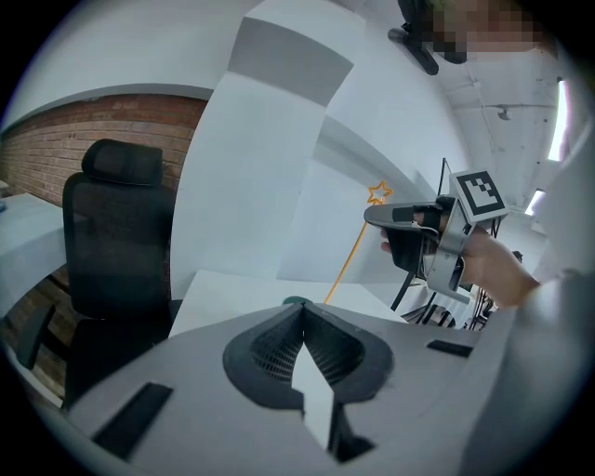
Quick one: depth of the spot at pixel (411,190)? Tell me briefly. The depth at the spot at pixel (411,190) is 0.860 m.
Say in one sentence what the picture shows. A fisheye view past a gripper's dark fingers shows a white table, an orange star-topped stick, a black office chair and a person holding a second gripper device.
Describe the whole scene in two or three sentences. A gripper with dark ribbed fingers is in the foreground, facing a white table in a room with white walls and a section of brick wall. A black office chair with a headrest stands on the left, and on the right a person's hand holds another gripper device with a black-and-white square marker on it. An orange stick topped with a star outline rises near the middle.
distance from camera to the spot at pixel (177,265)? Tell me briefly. The depth at the spot at pixel (177,265) is 0.407 m.
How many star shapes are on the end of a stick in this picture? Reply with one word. One
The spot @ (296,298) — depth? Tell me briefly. The depth at the spot @ (296,298) is 0.279 m.
